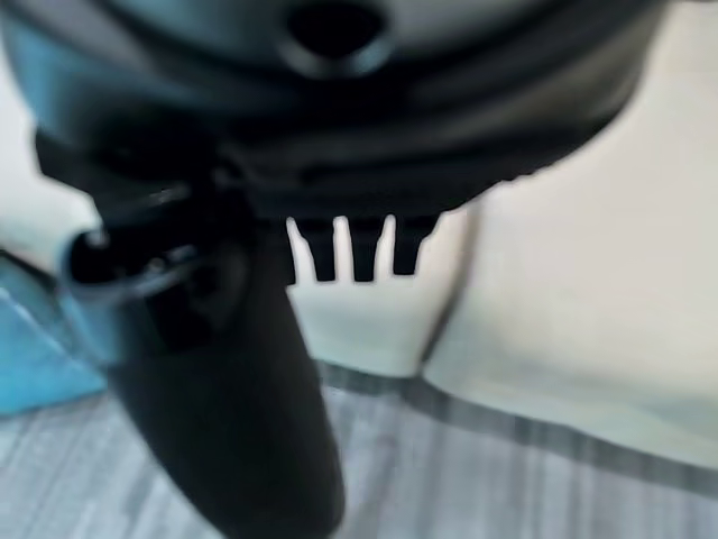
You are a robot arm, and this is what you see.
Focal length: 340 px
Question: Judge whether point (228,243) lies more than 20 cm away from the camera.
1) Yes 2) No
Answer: 2

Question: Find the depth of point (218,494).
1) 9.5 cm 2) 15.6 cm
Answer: 1

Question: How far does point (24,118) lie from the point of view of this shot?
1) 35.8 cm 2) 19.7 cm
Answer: 1

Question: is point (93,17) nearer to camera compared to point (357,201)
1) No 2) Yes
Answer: 2

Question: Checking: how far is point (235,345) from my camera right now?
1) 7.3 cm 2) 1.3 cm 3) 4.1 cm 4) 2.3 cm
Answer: 1

